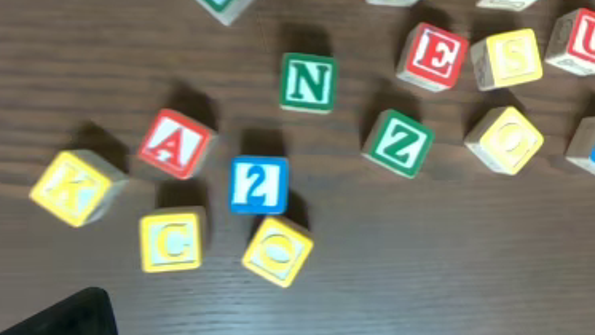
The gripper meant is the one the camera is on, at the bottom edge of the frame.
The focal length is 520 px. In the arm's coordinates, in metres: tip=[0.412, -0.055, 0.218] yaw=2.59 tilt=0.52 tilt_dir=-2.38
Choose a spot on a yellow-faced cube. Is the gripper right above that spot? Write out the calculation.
Yellow-faced cube: at (279, 249)
Spot straight below the gripper: (306, 207)
Gap right in the picture ≈ -0.016 m
Gap up in the picture ≈ -0.020 m
Picture right, in the arm's axes = (cos(yaw), sin(yaw)) = (cos(2.59), sin(2.59)) = (-0.852, 0.524)
Picture up, in the arm's axes = (-sin(yaw), cos(yaw)) = (-0.524, -0.852)
Move = gap right * picture right + gap up * picture up = -0.016 * (-0.852, 0.524) + (-0.020) * (-0.524, -0.852) = (0.024, 0.009) m
Target = tip + move = (0.412, -0.055) + (0.024, 0.009) = (0.436, -0.046) m
Length of the move = sqrt(0.024^2 + 0.009^2) = 0.026 m
Lined up (within 0.02 m)? 0.026 >= 0.02, so no
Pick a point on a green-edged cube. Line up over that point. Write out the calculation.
Green-edged cube: at (307, 70)
Spot straight below the gripper: (306, 207)
Gap right in the picture ≈ -0.003 m
Gap up in the picture ≈ 0.078 m
Picture right, in the arm's axes = (cos(yaw), sin(yaw)) = (cos(2.59), sin(2.59)) = (-0.852, 0.524)
Picture up, in the arm's axes = (-sin(yaw), cos(yaw)) = (-0.524, -0.852)
Move = gap right * picture right + gap up * picture up = -0.003 * (-0.852, 0.524) + 0.078 * (-0.524, -0.852) = (-0.038, -0.068) m
Target = tip + move = (0.412, -0.055) + (-0.038, -0.068) = (0.374, -0.123) m
Length of the move = sqrt((-0.038)^2 + (-0.068)^2) = 0.078 m
Lined up already (within 0.02 m)? 0.078 >= 0.02, so no
